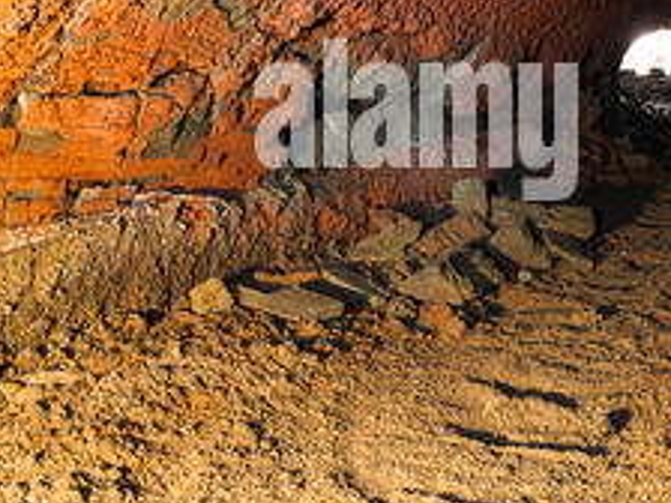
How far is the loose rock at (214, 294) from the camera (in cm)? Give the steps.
Edges: (188, 298), (234, 298)
Actual size ≈ 21.2 cm
Size in pixels = 234 − 188 = 46 px
Focal length ≈ 770 px
Depth = focal length × actual size / size in pixels = 770 × 21.2 / 46 = 354.9 cm
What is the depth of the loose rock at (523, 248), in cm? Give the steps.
Edges: (497, 226), (549, 268)
Actual size ≈ 40.4 cm
Size in pixels = √((549 − 497)² + (268 − 226)²) = 67 px
Depth = focal length × actual size / size in pixels = 770 × 40.4 / 67 = 464.3 cm
